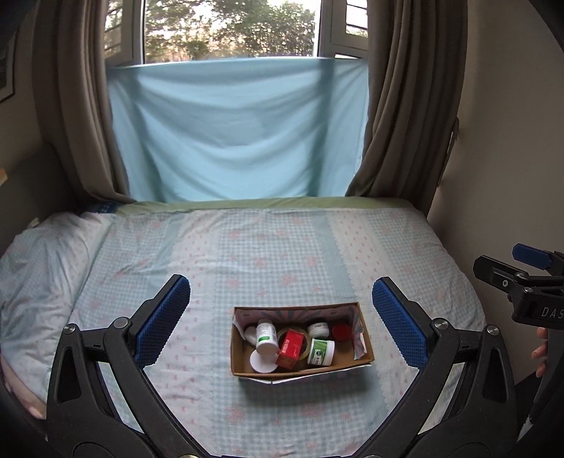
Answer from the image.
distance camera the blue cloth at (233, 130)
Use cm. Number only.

94.7

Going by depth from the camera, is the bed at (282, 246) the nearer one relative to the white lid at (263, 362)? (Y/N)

N

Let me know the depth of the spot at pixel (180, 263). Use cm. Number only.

67.5

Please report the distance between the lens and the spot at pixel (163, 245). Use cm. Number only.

72.8

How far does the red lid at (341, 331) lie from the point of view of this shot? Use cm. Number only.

49.2

